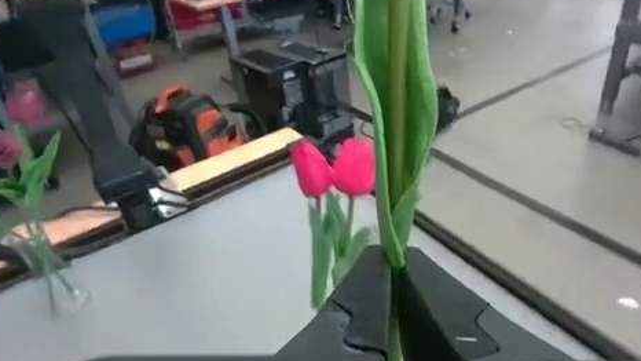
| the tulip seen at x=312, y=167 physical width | 1 inch |
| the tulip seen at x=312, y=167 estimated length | 2 inches |
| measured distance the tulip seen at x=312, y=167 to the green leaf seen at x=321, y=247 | 3 inches |
